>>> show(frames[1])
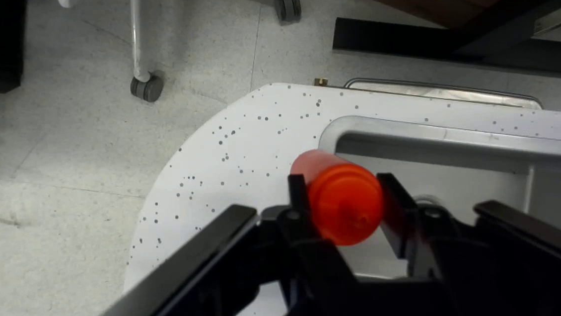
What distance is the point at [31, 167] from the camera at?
88.2cm
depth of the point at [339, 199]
14.8cm
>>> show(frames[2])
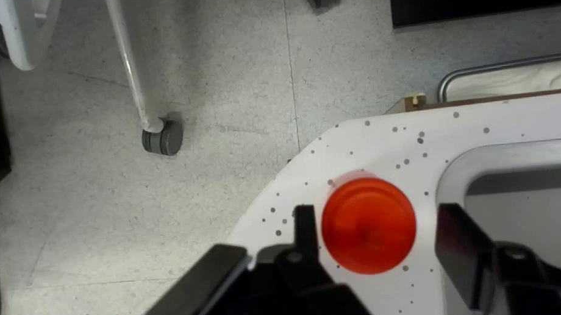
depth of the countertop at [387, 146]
23.2cm
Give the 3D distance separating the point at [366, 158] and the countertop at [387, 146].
1.2cm
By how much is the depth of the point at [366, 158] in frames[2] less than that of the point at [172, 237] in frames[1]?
9.0cm
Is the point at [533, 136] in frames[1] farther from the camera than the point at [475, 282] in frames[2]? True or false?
true
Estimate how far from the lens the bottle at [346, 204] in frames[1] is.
14.9cm
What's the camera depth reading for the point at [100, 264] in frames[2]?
85.6cm
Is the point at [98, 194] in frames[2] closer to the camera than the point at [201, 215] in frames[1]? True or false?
false
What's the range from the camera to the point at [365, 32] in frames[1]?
82.7cm
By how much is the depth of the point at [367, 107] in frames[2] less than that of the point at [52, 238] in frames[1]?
11.8cm
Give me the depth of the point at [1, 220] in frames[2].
88.4cm
